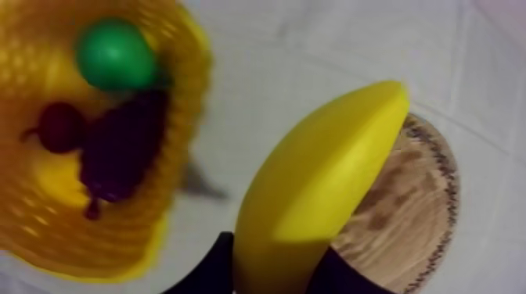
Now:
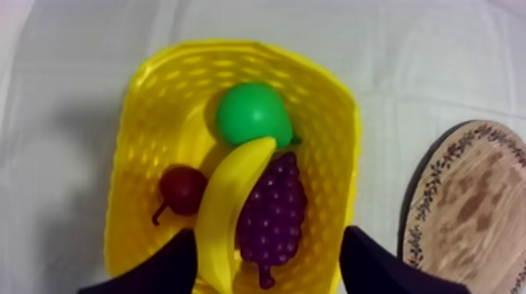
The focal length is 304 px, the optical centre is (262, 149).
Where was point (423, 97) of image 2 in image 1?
[339, 66]
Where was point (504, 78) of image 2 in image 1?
[449, 71]
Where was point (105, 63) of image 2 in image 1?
out of view
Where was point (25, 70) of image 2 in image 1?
out of view
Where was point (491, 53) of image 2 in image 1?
[443, 40]
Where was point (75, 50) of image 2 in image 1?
out of view
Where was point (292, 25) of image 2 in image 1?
out of view
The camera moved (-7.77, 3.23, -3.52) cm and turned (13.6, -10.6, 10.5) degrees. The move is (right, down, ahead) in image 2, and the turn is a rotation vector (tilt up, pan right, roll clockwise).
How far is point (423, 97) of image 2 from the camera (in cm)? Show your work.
Same point in image 1: (339, 66)
Lens distortion: too large to triangulate
Depth by eye: about 35.1 cm
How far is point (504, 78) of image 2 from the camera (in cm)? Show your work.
Same point in image 1: (449, 71)
Lens distortion: too large to triangulate
Depth by eye: about 34.8 cm
